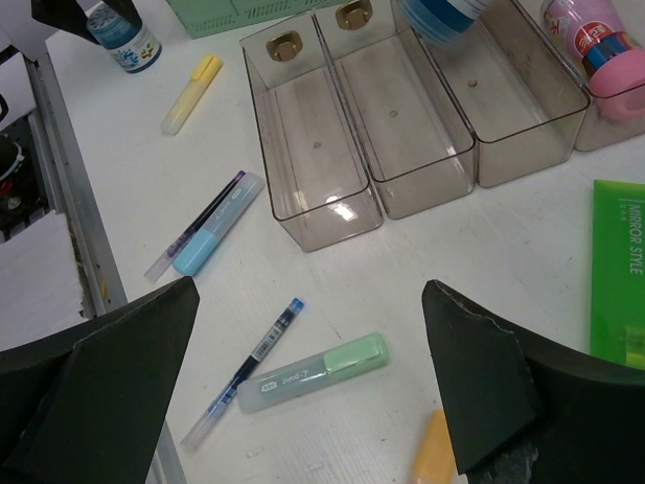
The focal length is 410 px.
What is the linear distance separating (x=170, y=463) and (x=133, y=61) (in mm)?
508

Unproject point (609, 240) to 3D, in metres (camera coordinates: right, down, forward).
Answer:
(0.198, -0.001, 0.277)

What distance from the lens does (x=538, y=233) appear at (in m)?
0.30

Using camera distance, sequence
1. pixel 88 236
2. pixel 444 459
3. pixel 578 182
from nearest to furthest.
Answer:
pixel 444 459 < pixel 578 182 < pixel 88 236

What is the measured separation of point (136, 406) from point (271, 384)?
208 mm

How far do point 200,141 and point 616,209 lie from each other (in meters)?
0.40

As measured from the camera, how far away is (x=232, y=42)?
0.54m

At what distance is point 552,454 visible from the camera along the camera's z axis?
0.07 meters

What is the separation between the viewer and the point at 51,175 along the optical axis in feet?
1.77

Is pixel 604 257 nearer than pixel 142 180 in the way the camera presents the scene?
Yes

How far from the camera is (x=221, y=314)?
35.9 centimetres

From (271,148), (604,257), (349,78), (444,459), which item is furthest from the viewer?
(349,78)

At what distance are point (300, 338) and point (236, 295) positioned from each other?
0.07m

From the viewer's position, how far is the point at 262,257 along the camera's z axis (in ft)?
1.22

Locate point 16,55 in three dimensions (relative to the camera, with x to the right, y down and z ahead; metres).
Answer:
(-0.538, -0.327, 0.719)

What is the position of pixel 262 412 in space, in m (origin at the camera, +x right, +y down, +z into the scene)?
(-0.045, 0.129, 0.309)

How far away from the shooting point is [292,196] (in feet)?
1.29

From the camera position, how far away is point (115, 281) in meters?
0.42

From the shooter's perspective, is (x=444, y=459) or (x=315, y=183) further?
(x=315, y=183)

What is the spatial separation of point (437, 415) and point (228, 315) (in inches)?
7.44

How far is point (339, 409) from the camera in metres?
0.29

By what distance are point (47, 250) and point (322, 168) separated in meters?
0.33

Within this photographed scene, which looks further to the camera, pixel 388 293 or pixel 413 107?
pixel 413 107
